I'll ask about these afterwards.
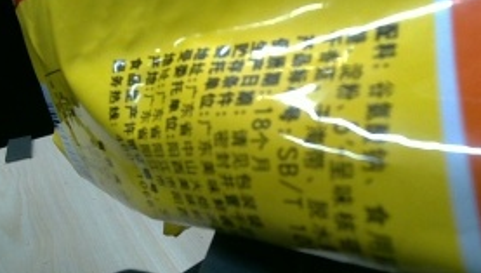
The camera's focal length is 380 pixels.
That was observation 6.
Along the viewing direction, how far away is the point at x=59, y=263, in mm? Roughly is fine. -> 234 mm
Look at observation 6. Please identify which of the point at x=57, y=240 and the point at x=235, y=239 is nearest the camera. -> the point at x=235, y=239
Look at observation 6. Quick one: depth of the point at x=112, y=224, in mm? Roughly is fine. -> 264 mm
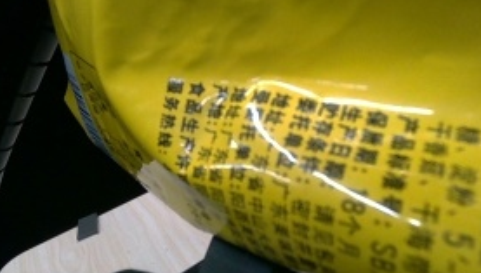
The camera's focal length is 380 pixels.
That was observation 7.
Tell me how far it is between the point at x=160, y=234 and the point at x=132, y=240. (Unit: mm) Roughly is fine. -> 27 mm
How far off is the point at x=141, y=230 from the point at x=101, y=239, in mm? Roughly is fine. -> 41 mm
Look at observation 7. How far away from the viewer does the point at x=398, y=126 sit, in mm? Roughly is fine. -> 54 mm
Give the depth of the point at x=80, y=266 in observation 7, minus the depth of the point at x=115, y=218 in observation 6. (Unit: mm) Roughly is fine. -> 68 mm
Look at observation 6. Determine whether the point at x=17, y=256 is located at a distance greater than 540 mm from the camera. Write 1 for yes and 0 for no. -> 0
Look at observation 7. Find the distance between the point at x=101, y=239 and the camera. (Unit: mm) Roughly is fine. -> 373 mm
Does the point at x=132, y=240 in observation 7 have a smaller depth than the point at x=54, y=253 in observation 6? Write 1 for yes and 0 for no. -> 0
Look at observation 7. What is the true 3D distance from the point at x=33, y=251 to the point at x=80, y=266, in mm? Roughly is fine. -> 85 mm
